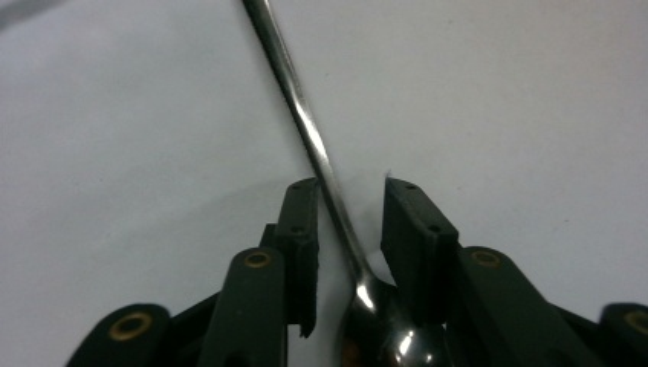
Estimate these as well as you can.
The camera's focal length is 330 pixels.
The segment joining the spoon @ (321, 161) and the spot at pixel (627, 246) has a length of 12 cm.
The actual distance between the spot at pixel (42, 20) and the spot at pixel (304, 165) is close to 10 cm.
In terms of distance to the camera, between the spoon @ (321, 161) and the spot at pixel (587, 338) the larger belongs to the spoon @ (321, 161).
Along the camera's viewing axis, the spot at pixel (297, 286) is 7 cm out.
Measured from the camera, the spot at pixel (304, 165) is 12 cm away.
